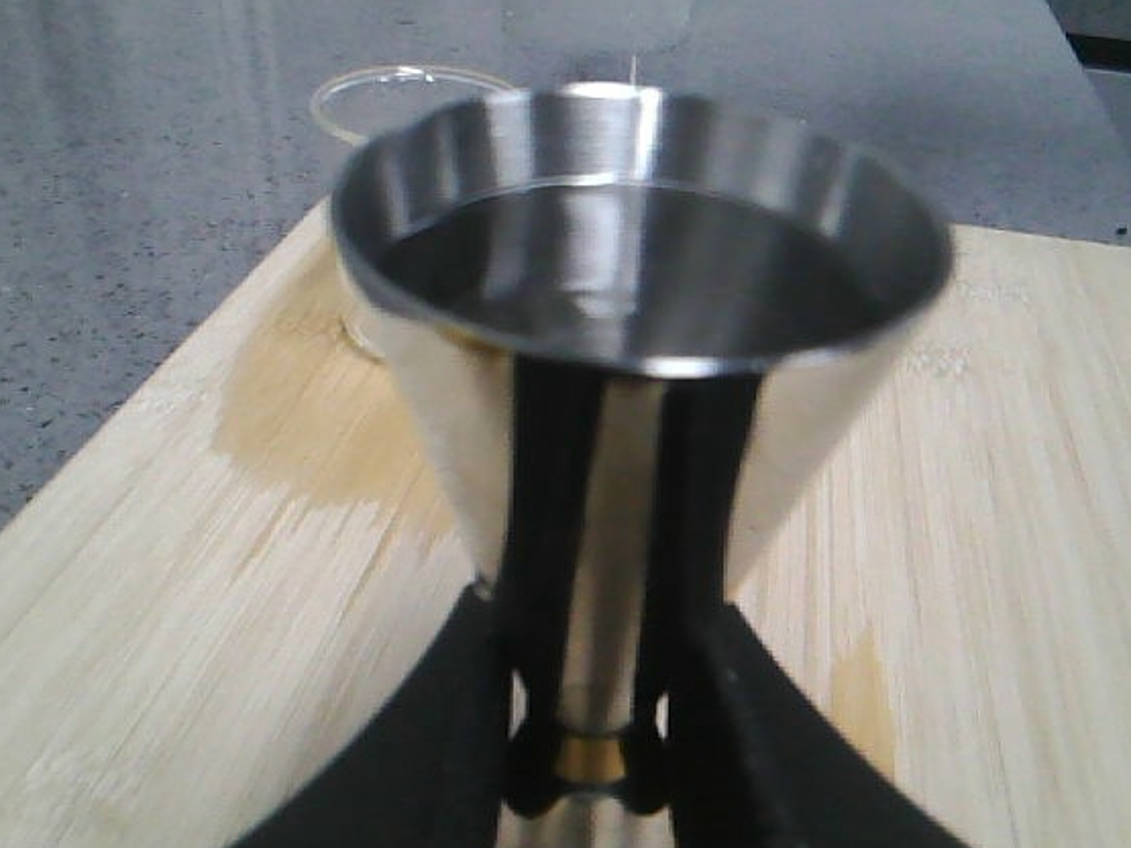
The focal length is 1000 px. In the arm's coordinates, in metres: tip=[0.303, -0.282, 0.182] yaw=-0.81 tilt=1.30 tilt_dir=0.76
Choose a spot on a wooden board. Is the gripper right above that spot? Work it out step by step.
Wooden board: at (1001, 588)
Spot straight below the gripper: (594, 660)
Error right in the picture ≈ 0.085 m
Error up in the picture ≈ 0.066 m
Picture right, in the arm's axes = (cos(yaw), sin(yaw)) = (cos(-0.81), sin(-0.81)) = (0.689, -0.724)
Picture up, in the arm's axes = (-sin(yaw), cos(yaw)) = (0.724, 0.689)
Move = error right * picture right + error up * picture up = 0.085 * (0.689, -0.724) + 0.066 * (0.724, 0.689) = (0.106, -0.016) m
Target = tip + move = (0.303, -0.282) + (0.106, -0.016) = (0.409, -0.298) m
Length of the move = sqrt(0.106^2 + (-0.016)^2) = 0.107 m
Lined up (within 0.02 m)? 0.107 >= 0.02, so no
